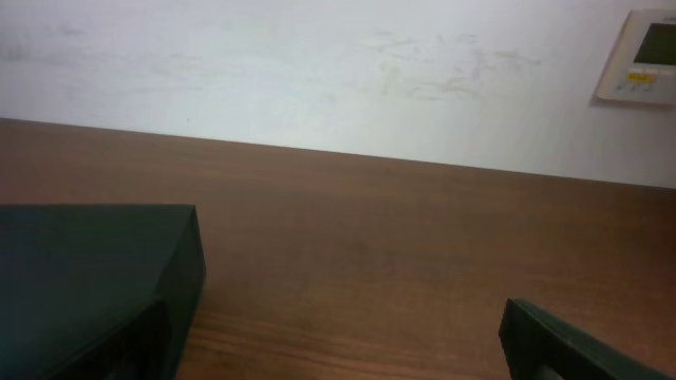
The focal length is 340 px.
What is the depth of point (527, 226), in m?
0.46
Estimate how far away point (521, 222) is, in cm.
46.4
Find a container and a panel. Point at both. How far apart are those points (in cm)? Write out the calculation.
Container: at (86, 265), depth ≈ 22.4 cm
Panel: at (644, 53), depth ≈ 48.8 cm
Gap in the image plane ≈ 65.6 cm
Depth gap = 48.8 - 22.4 = 26.4 cm
Distance = √(gap in the image plane² + depth gap²) = √(65.6² + 26.4²) = 70.7 cm
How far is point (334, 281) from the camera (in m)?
0.34
